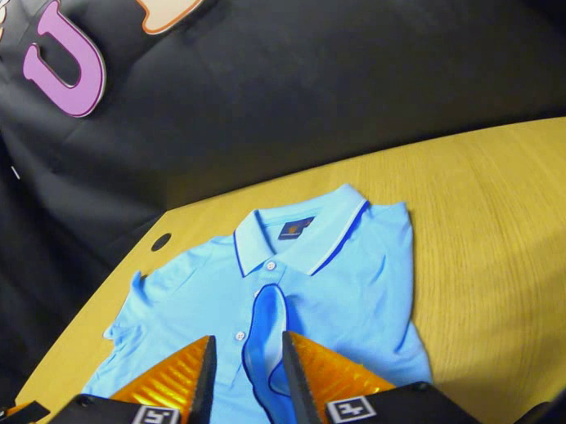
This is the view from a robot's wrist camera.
I'm trying to figure out if the spot at pixel [284, 269] or the spot at pixel [123, 252] is closer to the camera. Which? Answer in JSON. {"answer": "spot at pixel [284, 269]"}
I'm trying to figure out if the spot at pixel [401, 78] or the spot at pixel [178, 245] is closer to the camera. Which? Answer in JSON. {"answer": "spot at pixel [401, 78]"}
I'm trying to figure out if the spot at pixel [128, 55] or the spot at pixel [216, 171] is closer to the camera. Which? Answer in JSON. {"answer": "spot at pixel [128, 55]"}
From this vantage point, how far off is the spot at pixel [209, 94] (millimetres)? Answer in JSON. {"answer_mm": 341}
If you measured straight from the spot at pixel [178, 245] to the spot at pixel [128, 55] with a ruler, what would you get (millimetres)? Answer in JSON. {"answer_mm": 384}
So how far is the spot at pixel [209, 94] from the spot at pixel [284, 269] (millimetres)? Answer in JSON. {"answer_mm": 296}
How far apart, point to point, are the spot at pixel [216, 171] and the spot at pixel [401, 78] (millimetres)? Answer in JSON. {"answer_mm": 353}
